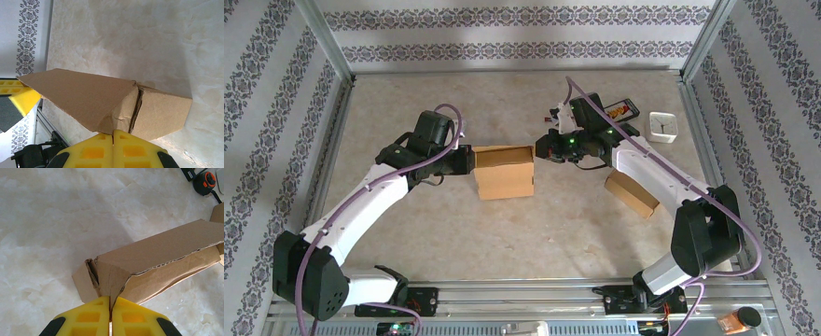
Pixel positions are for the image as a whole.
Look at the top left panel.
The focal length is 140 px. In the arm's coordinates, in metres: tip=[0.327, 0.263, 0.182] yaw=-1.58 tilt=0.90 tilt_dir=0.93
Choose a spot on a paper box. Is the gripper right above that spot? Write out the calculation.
Paper box: at (84, 96)
Spot straight below the gripper: (143, 126)
Offset right in the image ~ -0.022 m
Offset up in the image ~ 0.028 m
Image right, in the arm's axes = (cos(yaw), sin(yaw)) = (cos(-1.58), sin(-1.58)) = (-0.009, -1.000)
Image up, in the arm's axes = (-sin(yaw), cos(yaw)) = (1.000, -0.009)
Move = offset right * image right + offset up * image up = -0.022 * (-0.009, -1.000) + 0.028 * (1.000, -0.009) = (0.028, 0.022) m
New position = tip + move = (0.327, 0.263) + (0.028, 0.022) = (0.355, 0.285) m
Length of the move = sqrt(0.028**2 + 0.022**2) = 0.036 m
Lined up (within 0.02 m)? 0.036 >= 0.02, so no
